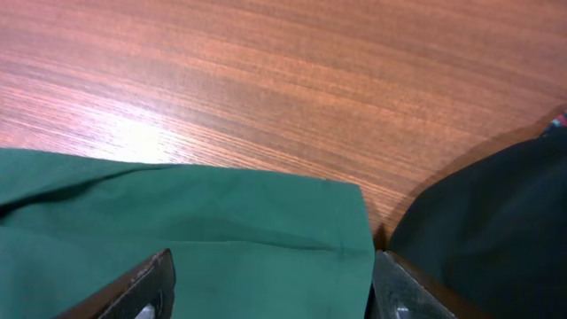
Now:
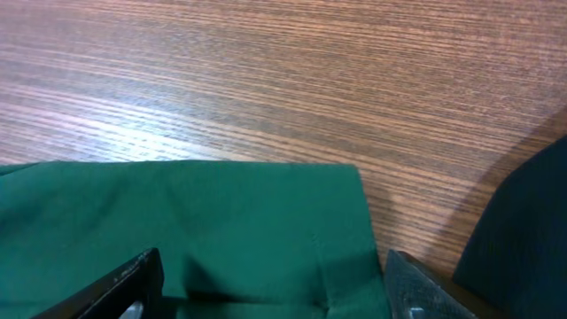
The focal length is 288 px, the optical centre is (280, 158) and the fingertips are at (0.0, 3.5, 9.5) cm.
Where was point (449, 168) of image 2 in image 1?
[394, 187]
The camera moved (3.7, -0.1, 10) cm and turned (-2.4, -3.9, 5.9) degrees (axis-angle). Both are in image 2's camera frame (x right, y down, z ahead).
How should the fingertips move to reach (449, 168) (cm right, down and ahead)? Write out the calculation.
Match in image 1: (394, 187)
Lens distortion: small
Corrected for the turn = (394, 187) rotated by (2.4, 3.9, -5.9) degrees = (419, 162)
Parallax in x = 419 - 449 = -30 px
Pixels from centre = 419 - 280 = 139 px
Depth = (focal length * move right - pixels from centre * move ahead) / parallax = (288 * 3.7 - 139 * 10) / (-30) = (1065.6 - 1390) / (-30) = -324.4 / (-30) = 10.8 cm
Right of the camera = (x - centre x) * depth / focal length = (449 - 280) * 10.8 / 288 = 6.3 cm
Down from the camera = (y - centre y) * depth / focal length = (168 - 158) * 10.8 / 288 = 0.4 cm
From the fingertips = (right, down, depth) - fingertips = (6.3, 0.4, 10.8) - (0.0, 3.5, 9.5) = (6.3, -3.1, 1.3) cm
Would the fingertips close on that exact spot? no
